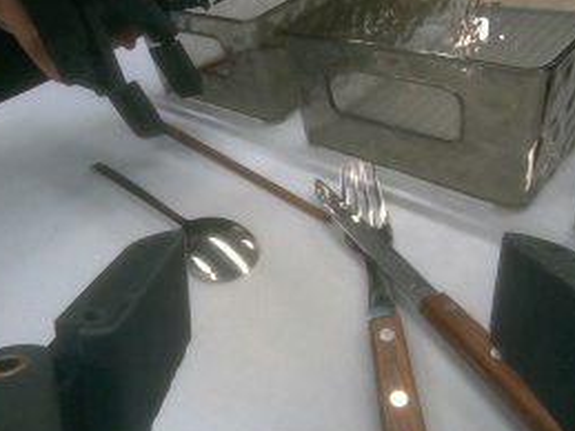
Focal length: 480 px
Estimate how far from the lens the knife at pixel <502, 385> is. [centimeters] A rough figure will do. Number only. 17
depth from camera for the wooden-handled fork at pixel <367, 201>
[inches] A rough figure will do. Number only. 11
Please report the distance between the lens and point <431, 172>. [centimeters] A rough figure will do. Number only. 26
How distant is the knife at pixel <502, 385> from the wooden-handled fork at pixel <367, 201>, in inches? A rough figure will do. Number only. 5
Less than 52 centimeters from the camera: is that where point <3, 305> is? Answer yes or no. Yes
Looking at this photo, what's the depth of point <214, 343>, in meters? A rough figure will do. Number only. 0.22
